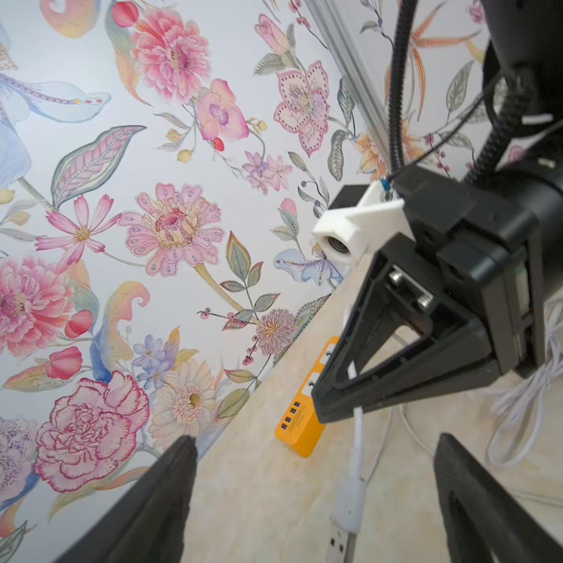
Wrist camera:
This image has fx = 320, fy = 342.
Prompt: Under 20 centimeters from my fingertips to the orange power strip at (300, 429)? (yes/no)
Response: No

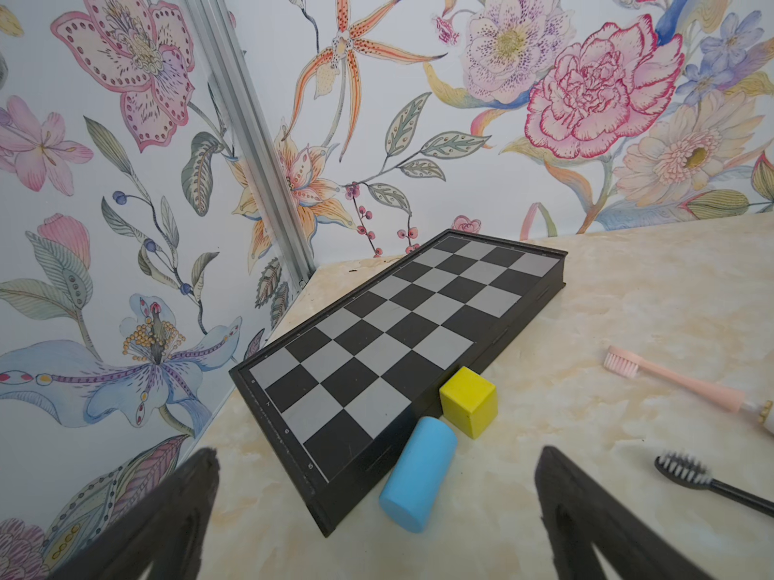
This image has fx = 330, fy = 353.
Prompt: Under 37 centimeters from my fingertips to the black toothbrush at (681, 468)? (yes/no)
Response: Yes

